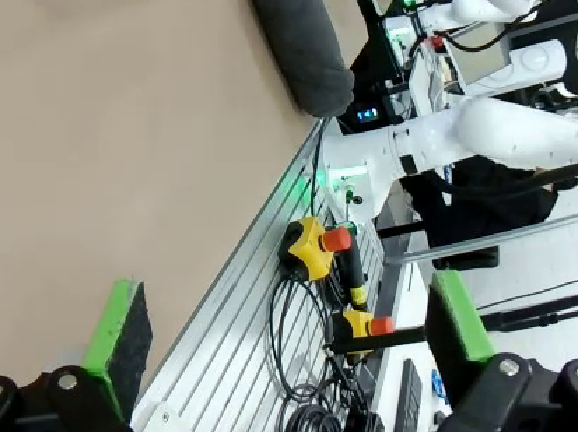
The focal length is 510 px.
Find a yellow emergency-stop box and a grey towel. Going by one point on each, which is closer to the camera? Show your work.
Yellow emergency-stop box: at (316, 245), depth ≈ 79.9 cm
Grey towel: at (298, 52), depth ≈ 59.6 cm
Comparison: 59.6 < 79.9
Answer: grey towel
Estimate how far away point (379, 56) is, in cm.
198.1
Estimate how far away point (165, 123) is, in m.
0.395
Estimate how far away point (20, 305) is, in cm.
23.8
